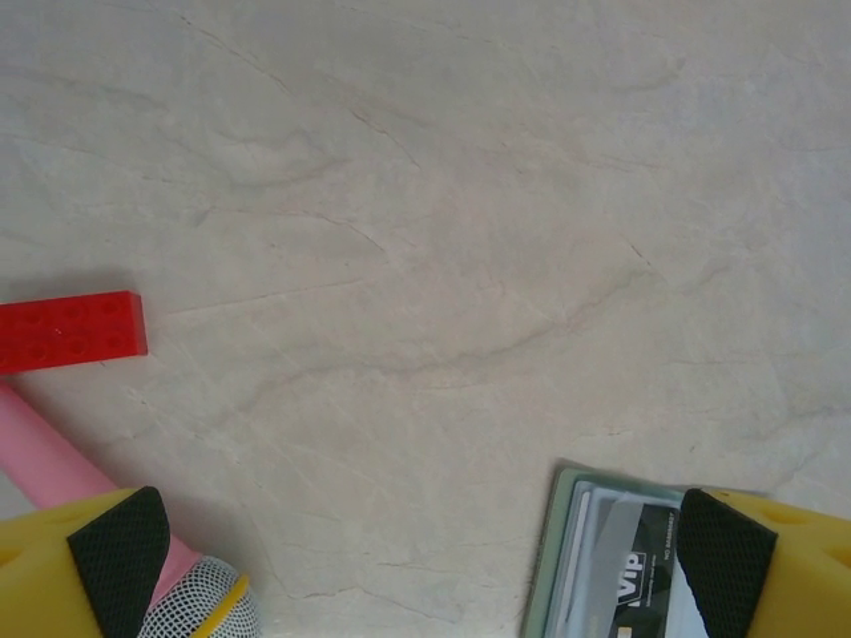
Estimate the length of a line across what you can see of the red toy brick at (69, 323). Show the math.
True span ≈ 3.1 cm
Opposite edges: (66, 298), (74, 364)
Span in pixels = √((74 − 66)² + (364 − 298)²) = 66 px
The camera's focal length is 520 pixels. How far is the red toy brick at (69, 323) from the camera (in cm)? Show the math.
Distance = focal length × true span / span in pixels = 520 × 3.1 / 66 = 24.4 cm
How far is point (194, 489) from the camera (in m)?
0.26
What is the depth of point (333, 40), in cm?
29.7
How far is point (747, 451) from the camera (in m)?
0.34
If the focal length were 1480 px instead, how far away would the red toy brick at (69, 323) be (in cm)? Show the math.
Distance = focal length × true span / span in pixels = 1480 × 3.1 / 66 = 69.5 cm
